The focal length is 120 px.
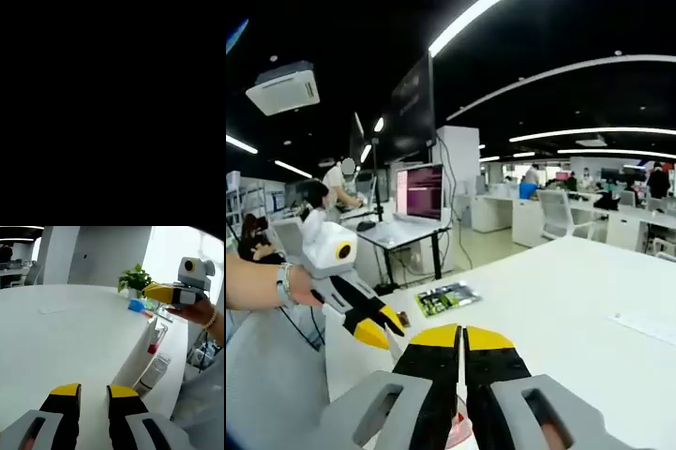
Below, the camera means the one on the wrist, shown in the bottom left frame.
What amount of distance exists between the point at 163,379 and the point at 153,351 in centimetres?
18.4

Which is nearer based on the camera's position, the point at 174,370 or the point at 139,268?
the point at 174,370

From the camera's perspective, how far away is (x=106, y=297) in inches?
38.74

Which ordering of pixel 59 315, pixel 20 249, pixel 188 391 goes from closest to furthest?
pixel 188 391
pixel 59 315
pixel 20 249

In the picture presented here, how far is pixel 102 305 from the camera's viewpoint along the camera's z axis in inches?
29.23

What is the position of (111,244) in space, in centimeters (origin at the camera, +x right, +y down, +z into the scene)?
(7.7, -235.6, 236.2)

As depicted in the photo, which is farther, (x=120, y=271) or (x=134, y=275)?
(x=120, y=271)

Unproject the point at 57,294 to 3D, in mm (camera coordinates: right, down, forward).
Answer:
(-365, -295, 712)

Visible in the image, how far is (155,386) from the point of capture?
0.972 feet

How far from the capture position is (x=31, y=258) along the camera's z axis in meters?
3.703

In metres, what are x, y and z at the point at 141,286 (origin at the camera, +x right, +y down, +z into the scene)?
(0.284, -0.472, 1.016)

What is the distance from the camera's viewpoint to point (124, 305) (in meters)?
0.916

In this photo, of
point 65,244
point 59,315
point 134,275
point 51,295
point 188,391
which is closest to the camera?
point 188,391

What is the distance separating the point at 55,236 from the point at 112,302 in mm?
2436

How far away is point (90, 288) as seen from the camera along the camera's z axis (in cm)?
116.3

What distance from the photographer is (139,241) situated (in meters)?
2.019

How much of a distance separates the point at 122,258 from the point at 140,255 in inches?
17.56

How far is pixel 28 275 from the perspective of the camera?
1453 mm

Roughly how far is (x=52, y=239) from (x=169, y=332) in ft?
9.290

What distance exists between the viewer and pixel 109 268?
263.3 cm

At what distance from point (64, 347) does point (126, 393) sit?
27.2 centimetres

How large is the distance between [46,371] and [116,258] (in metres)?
3.006

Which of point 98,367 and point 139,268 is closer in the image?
point 98,367
